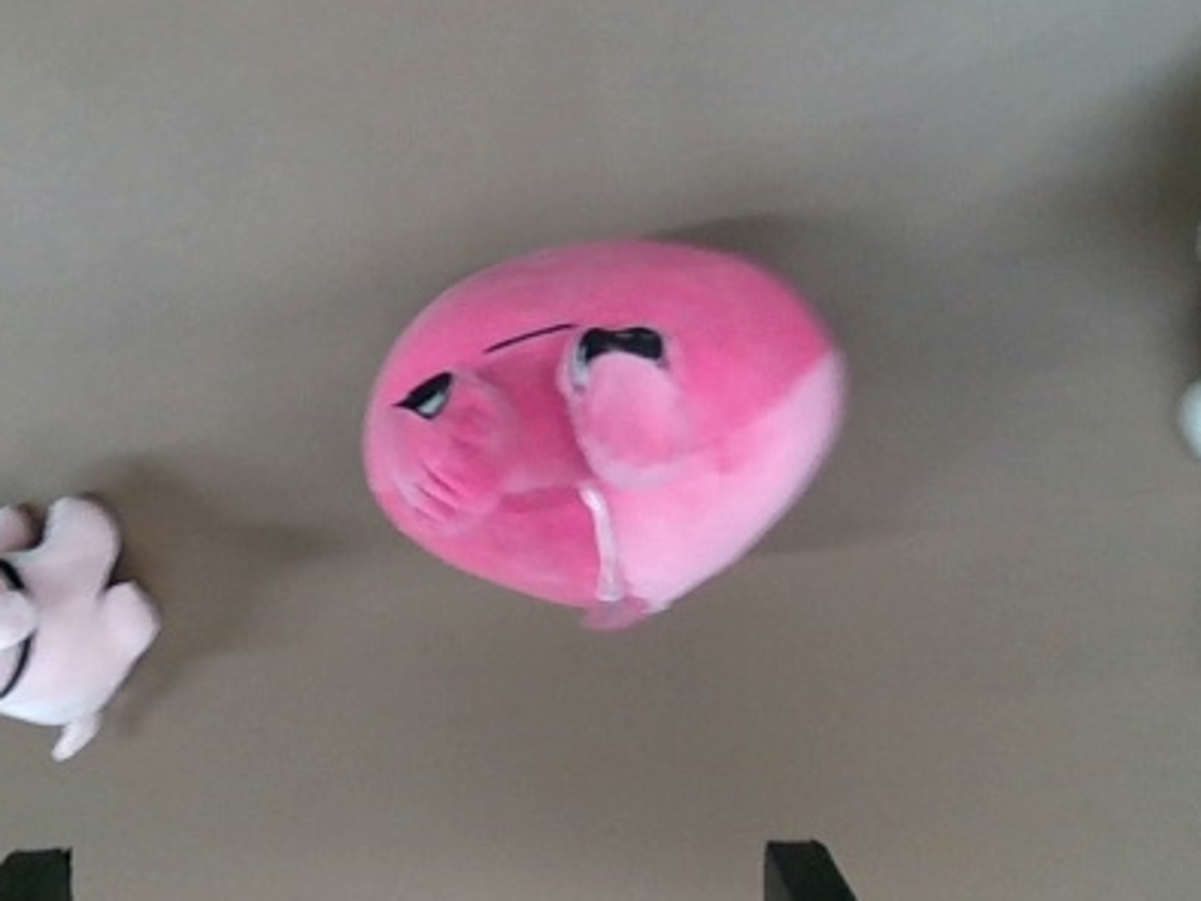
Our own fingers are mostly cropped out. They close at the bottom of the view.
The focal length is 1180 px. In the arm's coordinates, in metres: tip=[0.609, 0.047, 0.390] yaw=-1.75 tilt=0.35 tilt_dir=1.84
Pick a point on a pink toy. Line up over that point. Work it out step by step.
Pink toy: pixel (602, 417)
Where the gripper would land: (673, 459)
Error right in the image ≈ -0.022 m
Error up in the image ≈ 0.012 m
Image right, in the arm's axes = (cos(yaw), sin(yaw)) = (cos(-1.75), sin(-1.75)) = (-0.178, -0.984)
Image up, in the arm's axes = (-sin(yaw), cos(yaw)) = (0.984, -0.178)
Move = error right * image right + error up * image up = -0.022 * (-0.178, -0.984) + 0.012 * (0.984, -0.178) = (0.016, 0.020) m
New position = tip + move = (0.609, 0.047) + (0.016, 0.020) = (0.625, 0.067) m
Distance to move = sqrt(0.016^2 + 0.020^2) = 0.026 m
Lined up already (within 0.02 m)? 0.026 >= 0.02, so no
